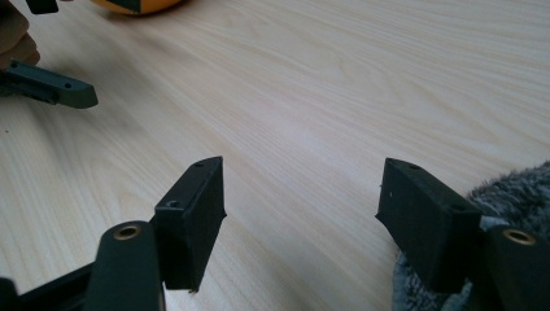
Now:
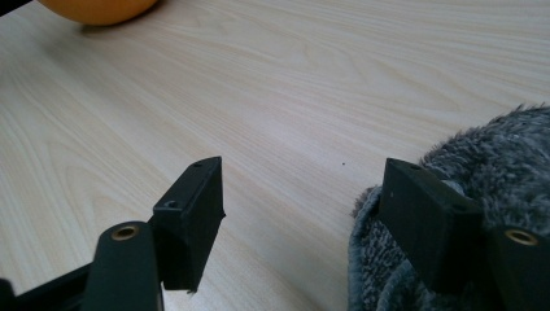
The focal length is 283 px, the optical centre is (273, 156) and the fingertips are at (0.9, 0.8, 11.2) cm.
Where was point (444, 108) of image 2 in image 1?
[483, 139]
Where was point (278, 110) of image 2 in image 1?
[312, 123]
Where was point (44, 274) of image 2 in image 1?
[67, 267]
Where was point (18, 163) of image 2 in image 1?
[42, 150]
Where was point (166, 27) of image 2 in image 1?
[197, 24]
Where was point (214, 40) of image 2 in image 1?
[247, 43]
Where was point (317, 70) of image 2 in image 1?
[352, 86]
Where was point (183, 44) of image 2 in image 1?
[215, 44]
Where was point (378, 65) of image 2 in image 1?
[415, 88]
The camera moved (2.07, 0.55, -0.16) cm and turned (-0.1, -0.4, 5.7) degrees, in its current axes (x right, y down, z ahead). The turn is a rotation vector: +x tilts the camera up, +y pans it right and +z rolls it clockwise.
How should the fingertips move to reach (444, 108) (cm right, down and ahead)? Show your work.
In image 1: (483, 139)
Lens distortion: small
With the camera's turn undone = (483, 139) rotated by (0.1, 0.4, -5.7) degrees = (483, 117)
Disparity in x = 483 − 444 = 39 px
Pixels from centre = 483 − 273 = 210 px
Depth = (focal length × move right − pixels from centre × move ahead) / disparity = (283 × 2.07 − 210 × (-0.16)) / 39 = (585.81 − (-33.6)) / 39 = 619.41 / 39 = 15.9 cm
Right of the camera = (x − centre x) × depth / focal length = (444 − 273) × 15.9 / 283 = 9.6 cm
Down from the camera = (y − centre y) × depth / focal length = (108 − 156) × 15.9 / 283 = -2.7 cm
From the fingertips = (right, down, depth) − fingertips = (9.6, -2.7, 15.9) − (0.9, 0.8, 11.2) = (8.7, -3.5, 4.7) cm
If I closed now, would that point be between the fingertips? no
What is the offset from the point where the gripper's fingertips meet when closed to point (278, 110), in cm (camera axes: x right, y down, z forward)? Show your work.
In image 1: (312, 123)
Lens distortion: small
With the camera's turn undone = (312, 123) rotated by (0.1, 0.4, -5.7) degrees = (311, 119)
Disparity in x = 311 − 278 = 33 px
Pixels from centre = 311 − 273 = 38 px
Depth = (focal length × move right − pixels from centre × move ahead) / disparity = (283 × 2.07 − 38 × (-0.16)) / 33 = (585.81 − (-6.08)) / 33 = 591.89 / 33 = 17.9 cm
Right of the camera = (x − centre x) × depth / focal length = (278 − 273) × 17.9 / 283 = 0.3 cm
Down from the camera = (y − centre y) × depth / focal length = (110 − 156) × 17.9 / 283 = -2.9 cm
From the fingertips = (right, down, depth) − fingertips = (0.3, -2.9, 17.9) − (0.9, 0.8, 11.2) = (-0.6, -3.7, 6.7) cm
If I closed now, would that point be between the fingertips? no
